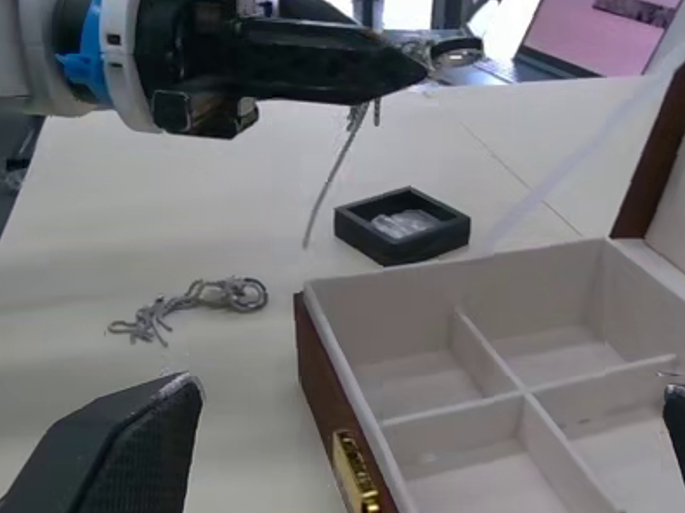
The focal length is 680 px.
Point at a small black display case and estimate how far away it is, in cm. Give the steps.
Pixel: (380, 226)
Edge pixels: (347, 243), (458, 211)
Apparent size = √((458 − 347)² + (243 − 211)²) = 116 px
True size ≈ 7.9 cm
Depth = focal length × true size ÷ apparent size = 680 × 7.9 ÷ 116 = 46.3 cm
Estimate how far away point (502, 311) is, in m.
0.346
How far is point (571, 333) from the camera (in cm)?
36.0
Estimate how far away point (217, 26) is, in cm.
25.6
